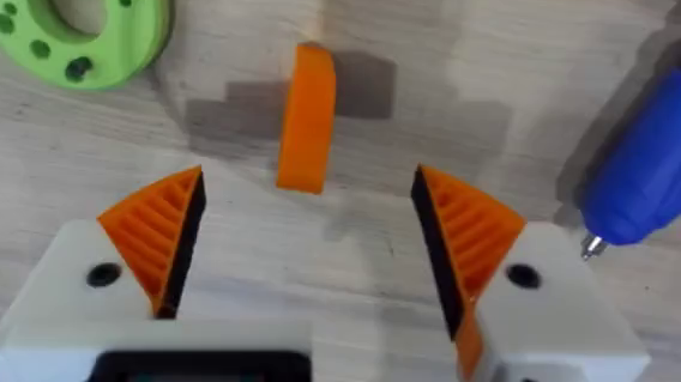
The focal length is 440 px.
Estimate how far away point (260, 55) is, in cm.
24.4
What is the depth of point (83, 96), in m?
0.254
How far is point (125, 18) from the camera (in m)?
0.214
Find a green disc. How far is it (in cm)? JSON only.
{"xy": [83, 60], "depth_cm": 22.1}
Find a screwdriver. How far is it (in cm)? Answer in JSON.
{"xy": [631, 196], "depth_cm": 23.8}
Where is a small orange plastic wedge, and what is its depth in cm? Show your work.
Pixel: (309, 114)
Endpoints: (284, 115), (332, 121)
Apparent size = sqrt((332 - 284)^2 + (121 - 115)^2) = 48 px
Actual size: about 2.0 cm
Depth = focal length * actual size / apparent size = 440 * 2.0 / 48 = 18.3 cm
